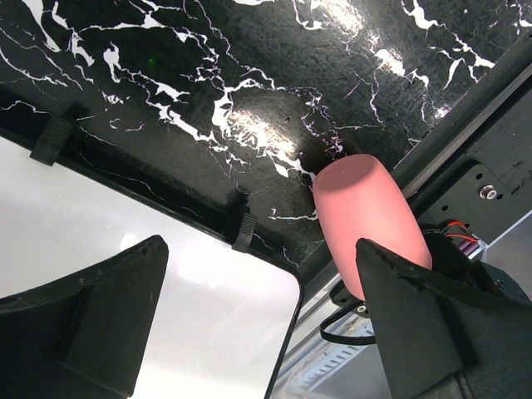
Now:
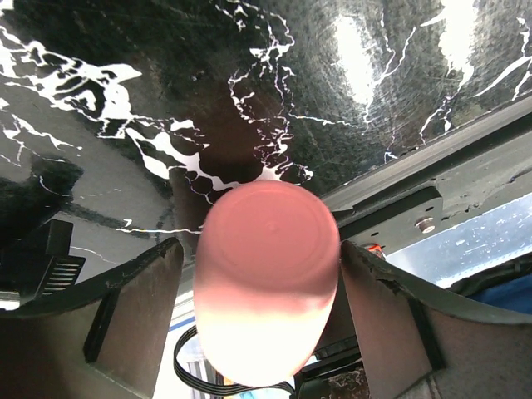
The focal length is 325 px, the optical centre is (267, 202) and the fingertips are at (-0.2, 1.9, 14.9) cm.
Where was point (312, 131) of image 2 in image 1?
[352, 134]
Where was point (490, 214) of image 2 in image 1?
out of view
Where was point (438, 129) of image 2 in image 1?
[435, 114]
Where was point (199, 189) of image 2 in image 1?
[305, 183]
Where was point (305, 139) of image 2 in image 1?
[350, 140]
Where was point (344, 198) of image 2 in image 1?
[407, 186]
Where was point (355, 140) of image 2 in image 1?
[381, 134]
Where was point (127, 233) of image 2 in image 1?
[275, 220]
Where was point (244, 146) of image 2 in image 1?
[319, 150]
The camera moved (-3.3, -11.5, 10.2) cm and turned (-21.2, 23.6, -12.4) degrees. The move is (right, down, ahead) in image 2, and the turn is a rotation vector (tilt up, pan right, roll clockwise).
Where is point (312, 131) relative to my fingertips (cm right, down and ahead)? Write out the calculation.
Same point in image 1: (352, 134)
Lens distortion: small
Without the rotation = (352, 134) rotated by (21.2, -23.6, 12.4) degrees = (246, 4)
Shift in y = 4 - 131 = -127 px
Pixels from centre = 4 - 202 = -198 px
Depth = (focal length * move down - pixels from centre * move ahead) / shift = (325 * (-11.5) - (-198) * 10.2) / (-127) = (-3737.5 - (-2019.6)) / (-127) = -1717.9 / (-127) = 13.5 cm
Right of the camera = (x - centre x) * depth / focal length = (312 - 267) * 13.5 / 325 = 1.9 cm
Down from the camera = (y - centre y) * depth / focal length = (131 - 202) * 13.5 / 325 = -2.9 cm
From the fingertips = (right, down, depth) - fingertips = (1.9, -2.9, 13.5) - (-0.2, 1.9, 14.9) = (2.1, -4.8, -1.4) cm
Between the fingers? no
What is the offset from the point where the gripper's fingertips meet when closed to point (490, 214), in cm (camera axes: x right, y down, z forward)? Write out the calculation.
Same point in image 1: out of view, so can't triangulate
Depth ≈ 30.3 cm
Right of the camera ≈ 21.1 cm
Down from the camera ≈ 1.2 cm
From the fingertips = (right, down, depth) - fingertips = (21.1, 1.2, 30.3) - (-0.2, 1.9, 14.9) = (21.3, -0.7, 15.4) cm
Between the fingers? no
